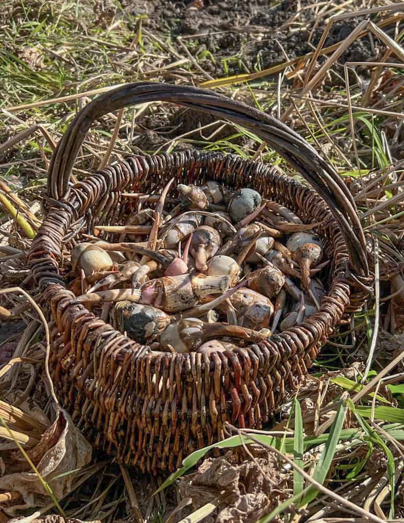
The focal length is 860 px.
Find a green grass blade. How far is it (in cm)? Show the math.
Pixel: (385, 450)
Edge pixels: (350, 400), (393, 516)
Size in the image = √((393 − 350)² + (516 − 400)²) = 124 px
Real size ≈ 11.5 cm
Depth = focal length × real size / size in the image = 860 × 11.5 / 124 = 79.8 cm
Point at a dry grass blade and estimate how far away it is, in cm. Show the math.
Pixel: (61, 98)
Edge pixels: (5, 110), (122, 84)
Size in the image = √((122 − 5)² + (110 − 84)²) = 120 px
Real size ≈ 13.6 cm
Depth = focal length × real size / size in the image = 860 × 13.6 / 120 = 97.5 cm
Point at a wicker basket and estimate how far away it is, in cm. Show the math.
Pixel: (177, 383)
Edge pixels: (130, 464), (240, 103)
Size in the image = √((240 − 130)² + (464 − 103)²) = 377 px
Real size ≈ 34.8 cm
Depth = focal length × real size / size in the image = 860 × 34.8 / 377 = 79.4 cm
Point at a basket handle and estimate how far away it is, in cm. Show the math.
Pixel: (230, 113)
Edge pixels: (81, 111), (348, 189)
Size in the image = √((348 − 81)² + (189 − 111)²) = 278 px
Real size ≈ 25.6 cm
Depth = focal length × real size / size in the image = 860 × 25.6 / 278 = 79.2 cm
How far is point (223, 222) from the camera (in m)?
0.990
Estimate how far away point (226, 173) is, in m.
1.028
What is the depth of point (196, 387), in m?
0.757
